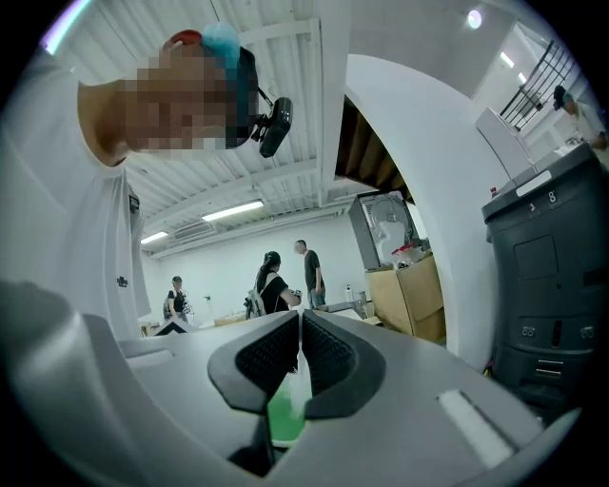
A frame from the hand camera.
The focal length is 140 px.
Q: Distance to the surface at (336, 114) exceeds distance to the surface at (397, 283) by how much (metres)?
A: 0.513 meters
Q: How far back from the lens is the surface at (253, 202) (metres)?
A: 2.239 meters
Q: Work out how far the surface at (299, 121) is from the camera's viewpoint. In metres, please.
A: 1.382 meters
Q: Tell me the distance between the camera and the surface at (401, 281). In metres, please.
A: 0.595 meters
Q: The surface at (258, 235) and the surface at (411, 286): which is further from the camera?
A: the surface at (258, 235)
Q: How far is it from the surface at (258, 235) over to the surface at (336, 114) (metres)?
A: 2.968 meters
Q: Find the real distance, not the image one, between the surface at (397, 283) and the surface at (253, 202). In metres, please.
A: 2.232 meters
